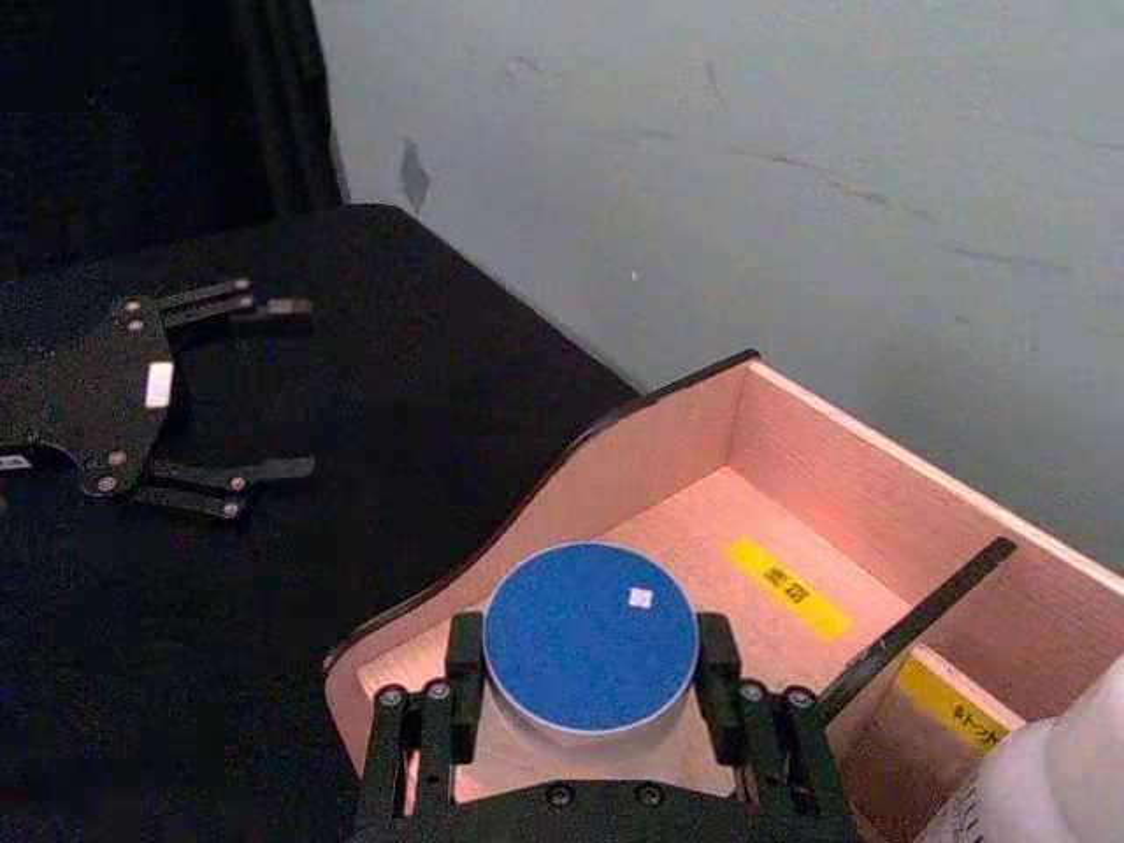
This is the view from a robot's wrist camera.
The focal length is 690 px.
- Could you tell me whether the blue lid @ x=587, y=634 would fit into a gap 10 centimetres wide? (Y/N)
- Y
